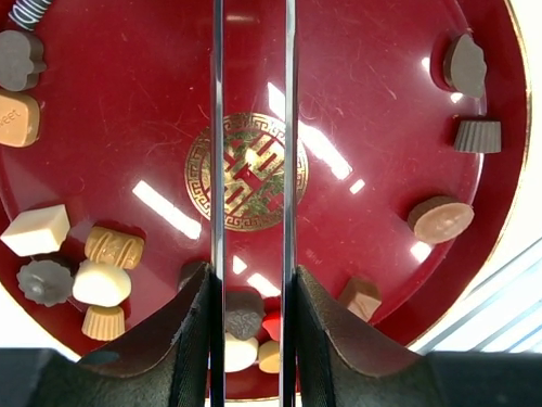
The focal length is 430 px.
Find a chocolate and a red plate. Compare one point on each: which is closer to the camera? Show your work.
Chocolate: at (440, 218), depth ~ 24.4 cm
Red plate: at (123, 93), depth ~ 22.1 cm
Compare the depths: 22.1 < 24.4
Answer: red plate
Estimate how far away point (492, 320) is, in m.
0.30
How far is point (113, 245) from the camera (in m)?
0.24
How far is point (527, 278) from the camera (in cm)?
29.1
